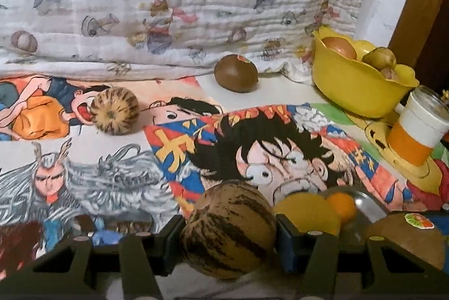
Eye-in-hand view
Q1. I'm curious how wide the striped round fruit at column 229, row 235 is. A rough figure will do. Answer in a sentence.
A1. That'd be about 4cm.

Q2. At what distance from the camera does the yellow bowl appear? A rough figure will do. Tell me briefly.
A2. Close to 40cm.

Q3. What distance is the striped round fruit at column 229, row 235 from the camera at? A rough figure will do. Tell me briefly.
A3. About 12cm from the camera.

